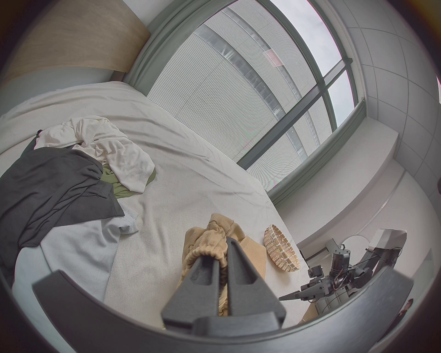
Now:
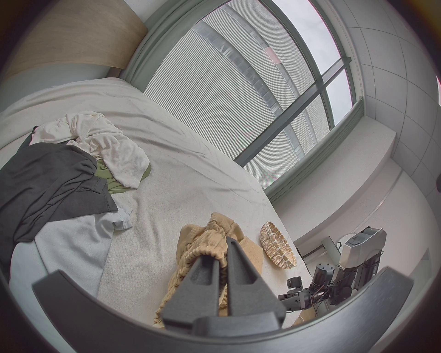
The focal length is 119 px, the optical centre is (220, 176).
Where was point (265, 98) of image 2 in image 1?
[267, 101]
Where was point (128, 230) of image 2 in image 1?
[134, 235]
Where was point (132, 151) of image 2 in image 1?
[137, 155]
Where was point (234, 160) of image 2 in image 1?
[237, 163]
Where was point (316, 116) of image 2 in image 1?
[318, 118]
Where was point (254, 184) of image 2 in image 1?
[257, 186]
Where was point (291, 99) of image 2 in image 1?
[293, 101]
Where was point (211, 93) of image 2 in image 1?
[214, 96]
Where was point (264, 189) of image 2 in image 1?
[267, 192]
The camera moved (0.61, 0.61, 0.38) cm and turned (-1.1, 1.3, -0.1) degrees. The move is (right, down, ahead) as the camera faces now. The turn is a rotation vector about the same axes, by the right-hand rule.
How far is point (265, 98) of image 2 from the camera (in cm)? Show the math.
Match in image 1: (267, 101)
Lens distortion: too large to triangulate
Depth by eye ≈ 112.6 cm
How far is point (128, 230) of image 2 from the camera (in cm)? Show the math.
Match in image 1: (134, 235)
Lens distortion: too large to triangulate
Depth by eye ≈ 19.8 cm
